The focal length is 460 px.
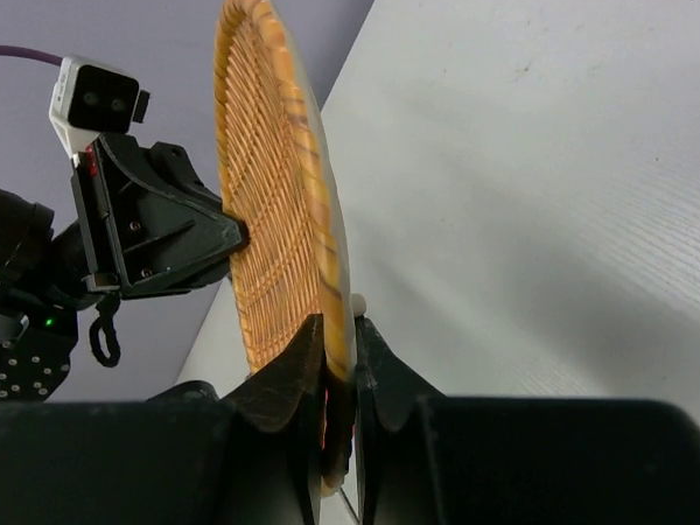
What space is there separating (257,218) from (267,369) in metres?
0.135

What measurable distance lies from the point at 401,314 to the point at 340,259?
327 millimetres

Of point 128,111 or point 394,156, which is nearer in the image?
point 128,111

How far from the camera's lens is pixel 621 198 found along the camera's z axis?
0.305 m

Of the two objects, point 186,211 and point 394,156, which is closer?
point 186,211

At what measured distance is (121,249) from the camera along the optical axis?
0.836 ft

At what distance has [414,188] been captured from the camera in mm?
451

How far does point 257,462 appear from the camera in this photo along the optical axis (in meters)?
0.046

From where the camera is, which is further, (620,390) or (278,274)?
(620,390)

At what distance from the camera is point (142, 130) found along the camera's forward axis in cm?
57.9

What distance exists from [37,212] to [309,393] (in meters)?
0.293

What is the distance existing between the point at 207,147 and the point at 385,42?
10.81 inches

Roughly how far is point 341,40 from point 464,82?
0.281m

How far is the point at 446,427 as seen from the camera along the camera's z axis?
1.35 inches

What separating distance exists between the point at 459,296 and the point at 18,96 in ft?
1.720

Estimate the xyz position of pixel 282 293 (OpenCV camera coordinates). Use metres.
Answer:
(-0.029, 0.013, 0.199)

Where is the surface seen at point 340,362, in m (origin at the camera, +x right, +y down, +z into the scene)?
(-0.002, 0.023, 0.108)

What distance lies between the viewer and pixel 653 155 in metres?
0.296

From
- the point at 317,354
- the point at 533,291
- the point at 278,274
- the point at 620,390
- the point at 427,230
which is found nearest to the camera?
the point at 317,354

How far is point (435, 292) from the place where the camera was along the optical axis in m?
0.404

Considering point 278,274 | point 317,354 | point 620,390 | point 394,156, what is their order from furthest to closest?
point 394,156
point 620,390
point 278,274
point 317,354

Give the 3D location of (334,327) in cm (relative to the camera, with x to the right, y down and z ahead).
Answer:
(-0.4, 1.5, 10.9)

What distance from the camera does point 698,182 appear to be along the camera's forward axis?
27.5 centimetres
